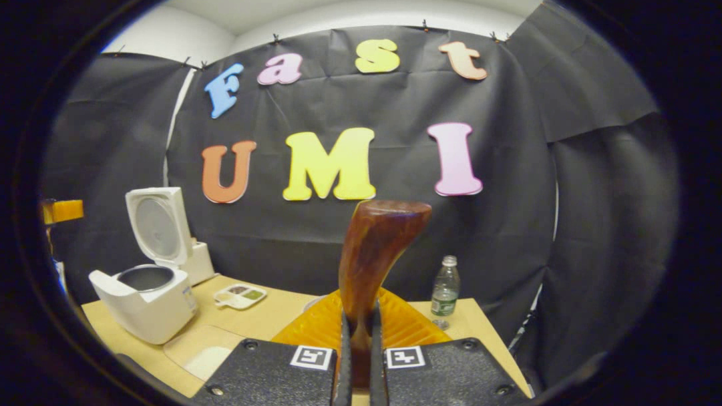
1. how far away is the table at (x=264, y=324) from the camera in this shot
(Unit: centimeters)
The depth is 45 centimeters.
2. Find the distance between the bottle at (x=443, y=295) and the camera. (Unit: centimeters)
Approximately 41 centimeters.
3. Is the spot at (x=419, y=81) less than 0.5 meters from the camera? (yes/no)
no
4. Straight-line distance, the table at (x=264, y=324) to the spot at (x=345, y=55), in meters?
That's roughly 1.17 meters.
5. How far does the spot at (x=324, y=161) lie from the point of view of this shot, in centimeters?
About 77 centimeters.
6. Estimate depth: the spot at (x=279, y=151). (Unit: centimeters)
Depth: 79 centimeters.
